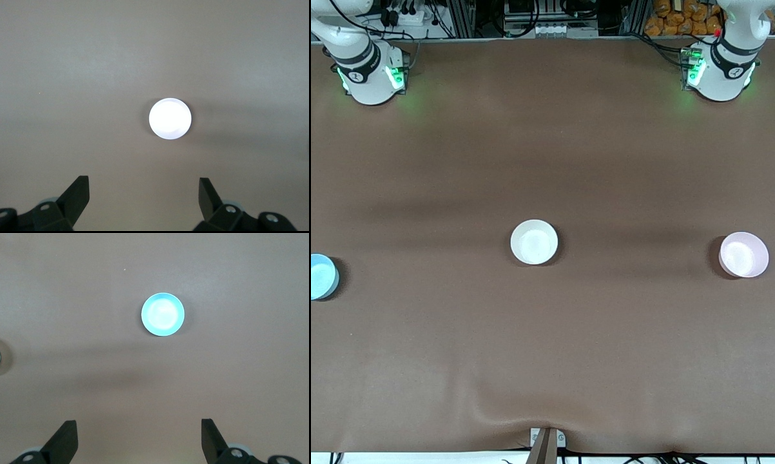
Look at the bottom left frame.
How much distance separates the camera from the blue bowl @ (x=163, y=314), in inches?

Its depth is about 24.6 inches.

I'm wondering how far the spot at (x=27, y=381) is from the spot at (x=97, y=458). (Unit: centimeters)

My estimate is 34.7 centimeters.

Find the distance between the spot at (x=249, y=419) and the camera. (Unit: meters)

It's 0.684 meters away.

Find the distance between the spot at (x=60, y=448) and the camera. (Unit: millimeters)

The depth is 122 millimeters.

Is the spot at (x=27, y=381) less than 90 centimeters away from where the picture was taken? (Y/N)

Y.

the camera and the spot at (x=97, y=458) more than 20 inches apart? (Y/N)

Y.

